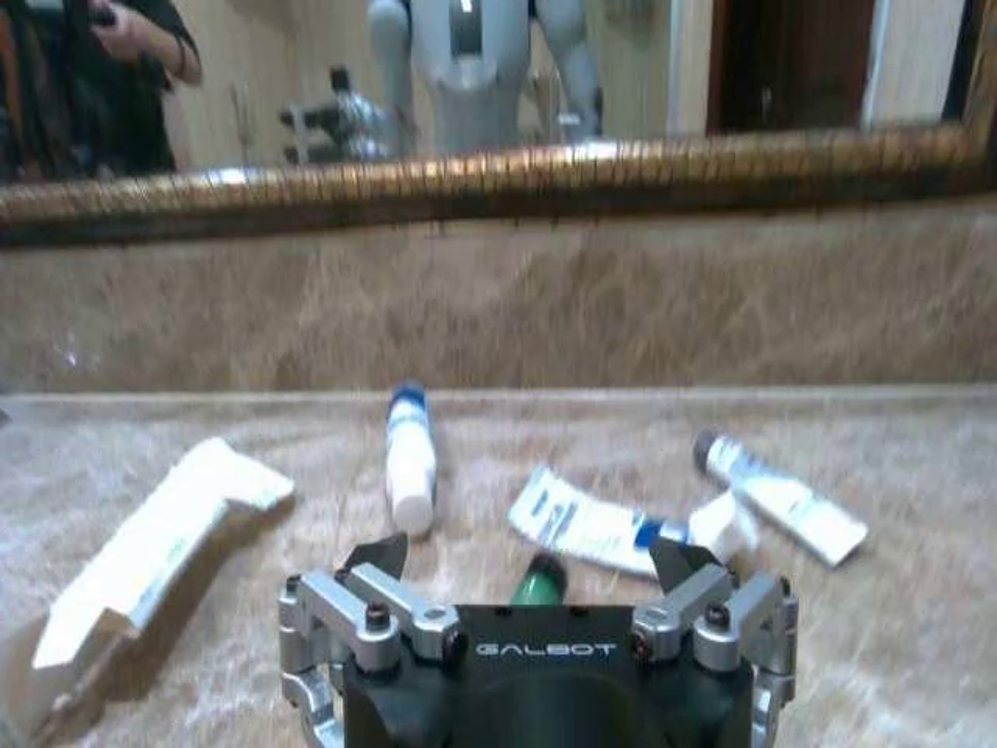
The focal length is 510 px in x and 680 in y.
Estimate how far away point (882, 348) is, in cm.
45.1
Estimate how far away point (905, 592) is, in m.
0.278
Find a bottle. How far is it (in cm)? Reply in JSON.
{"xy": [410, 462], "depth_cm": 35.9}
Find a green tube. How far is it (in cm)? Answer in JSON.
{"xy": [539, 582], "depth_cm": 27.2}
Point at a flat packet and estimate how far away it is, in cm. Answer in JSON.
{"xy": [148, 546], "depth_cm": 27.8}
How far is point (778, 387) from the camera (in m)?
0.473
